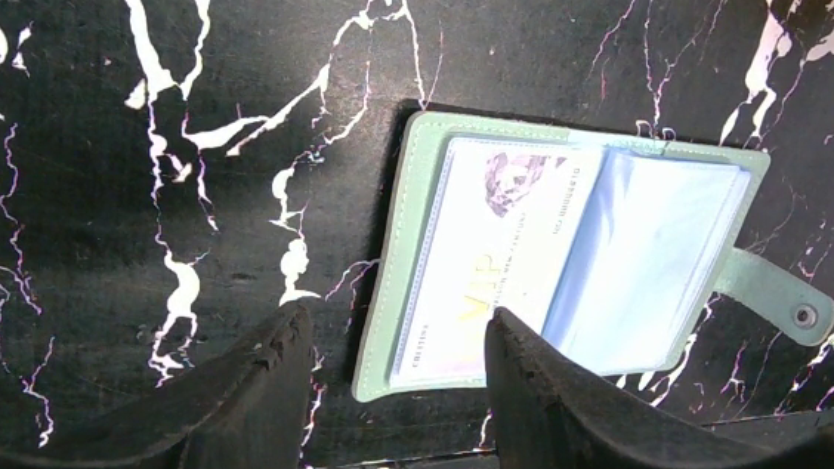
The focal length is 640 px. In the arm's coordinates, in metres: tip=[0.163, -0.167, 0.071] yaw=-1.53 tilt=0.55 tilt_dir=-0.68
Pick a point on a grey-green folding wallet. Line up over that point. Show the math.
Grey-green folding wallet: at (797, 308)
Going straight down, the gripper lands at: (327, 218)
Offset right in the image ≈ 0.180 m
Offset up in the image ≈ -0.055 m
Image right, in the arm's axes = (cos(yaw), sin(yaw)) = (cos(-1.53), sin(-1.53)) = (0.041, -0.999)
Image up, in the arm's axes = (-sin(yaw), cos(yaw)) = (0.999, 0.041)
Move = offset right × image right + offset up × image up = 0.180 × (0.041, -0.999) + (-0.055) × (0.999, 0.041) = (-0.048, -0.182) m
Goal = tip + move = (0.163, -0.167) + (-0.048, -0.182) = (0.115, -0.349) m
Length of the move = √((-0.048)² + (-0.182)²) = 0.188 m
Lined up before moving (within 0.02 m)? 0.188 ≥ 0.02, so no
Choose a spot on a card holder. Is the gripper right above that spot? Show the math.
Card holder: at (607, 323)
Going straight down, the gripper lands at: (327, 218)
Offset right in the image ≈ 0.108 m
Offset up in the image ≈ -0.060 m
Image right, in the arm's axes = (cos(yaw), sin(yaw)) = (cos(-1.53), sin(-1.53)) = (0.041, -0.999)
Image up, in the arm's axes = (-sin(yaw), cos(yaw)) = (0.999, 0.041)
Move = offset right × image right + offset up × image up = 0.108 × (0.041, -0.999) + (-0.060) × (0.999, 0.041) = (-0.056, -0.110) m
Goal = tip + move = (0.163, -0.167) + (-0.056, -0.110) = (0.107, -0.277) m
Length of the move = √((-0.056)² + (-0.110)²) = 0.123 m
Lined up (within 0.02 m)? 0.123 ≥ 0.02, so no
